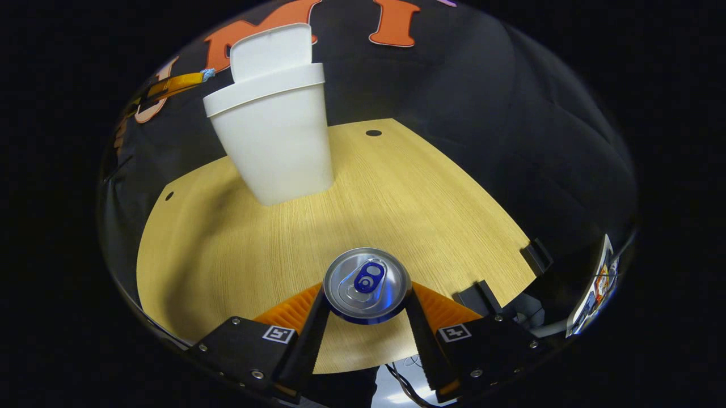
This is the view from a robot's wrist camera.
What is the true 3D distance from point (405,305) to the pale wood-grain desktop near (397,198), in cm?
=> 24.2cm.
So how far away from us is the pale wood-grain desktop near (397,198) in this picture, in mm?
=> 334mm.
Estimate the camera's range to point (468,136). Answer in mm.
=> 551mm.
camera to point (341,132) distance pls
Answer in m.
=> 0.552m.
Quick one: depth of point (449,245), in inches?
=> 10.2in.
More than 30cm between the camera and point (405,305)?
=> No.
